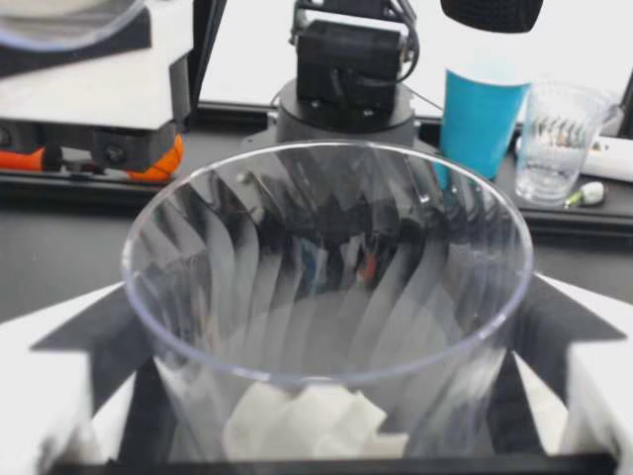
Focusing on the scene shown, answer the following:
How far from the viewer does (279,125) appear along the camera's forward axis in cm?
56.2

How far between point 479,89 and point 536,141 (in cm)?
7.8

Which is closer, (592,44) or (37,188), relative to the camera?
(37,188)

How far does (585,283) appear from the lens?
529 millimetres

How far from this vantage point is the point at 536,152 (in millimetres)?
605

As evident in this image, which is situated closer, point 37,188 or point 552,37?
point 37,188

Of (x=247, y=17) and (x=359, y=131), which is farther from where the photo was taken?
(x=247, y=17)

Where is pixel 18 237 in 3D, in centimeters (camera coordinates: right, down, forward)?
(-26.6, 0.3, 52.8)

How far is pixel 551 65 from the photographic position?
0.743 metres

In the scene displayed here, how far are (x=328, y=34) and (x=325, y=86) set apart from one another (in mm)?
49

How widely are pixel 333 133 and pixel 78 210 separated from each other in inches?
9.52

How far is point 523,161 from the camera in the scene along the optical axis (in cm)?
62.2

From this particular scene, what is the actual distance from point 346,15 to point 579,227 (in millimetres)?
282

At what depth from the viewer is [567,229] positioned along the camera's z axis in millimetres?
579

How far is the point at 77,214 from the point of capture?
0.561 metres

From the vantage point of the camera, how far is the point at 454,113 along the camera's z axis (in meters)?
0.608

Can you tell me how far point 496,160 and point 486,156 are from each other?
0.018m

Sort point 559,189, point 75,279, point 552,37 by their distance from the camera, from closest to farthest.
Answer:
point 75,279 < point 559,189 < point 552,37

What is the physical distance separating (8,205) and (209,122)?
229 mm

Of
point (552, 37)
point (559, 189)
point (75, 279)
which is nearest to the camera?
point (75, 279)

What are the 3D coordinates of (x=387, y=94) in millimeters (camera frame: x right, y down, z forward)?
(43, -117, 528)

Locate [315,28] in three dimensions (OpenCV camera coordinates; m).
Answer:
(-0.017, -0.165, 0.505)

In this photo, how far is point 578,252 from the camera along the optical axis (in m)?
0.562
